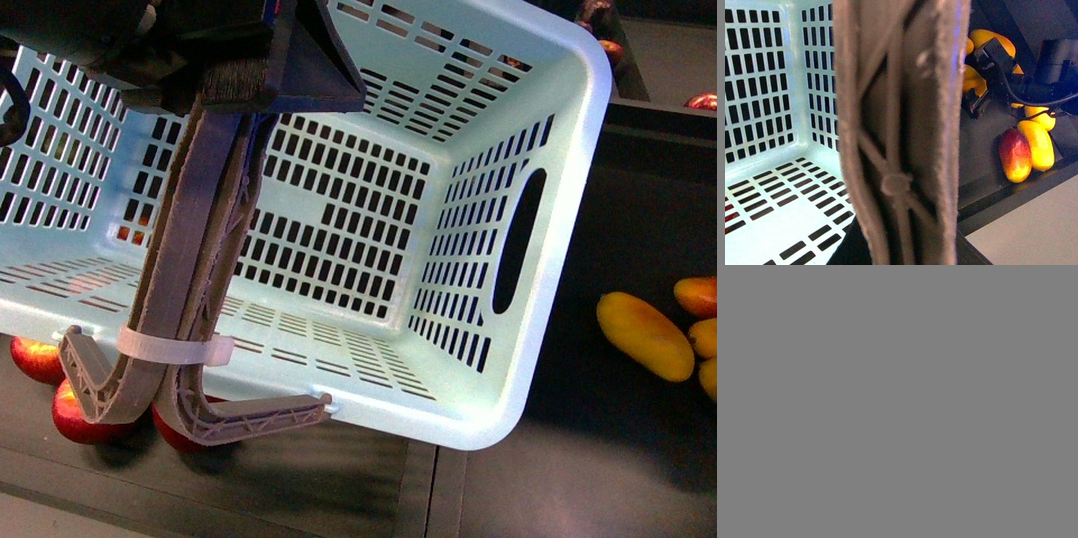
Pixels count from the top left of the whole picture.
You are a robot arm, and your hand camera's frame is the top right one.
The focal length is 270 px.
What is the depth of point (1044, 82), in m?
0.471
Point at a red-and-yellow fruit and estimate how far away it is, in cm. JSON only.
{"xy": [1014, 154], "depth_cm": 58.1}
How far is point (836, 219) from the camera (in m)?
0.256
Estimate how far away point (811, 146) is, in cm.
34.8
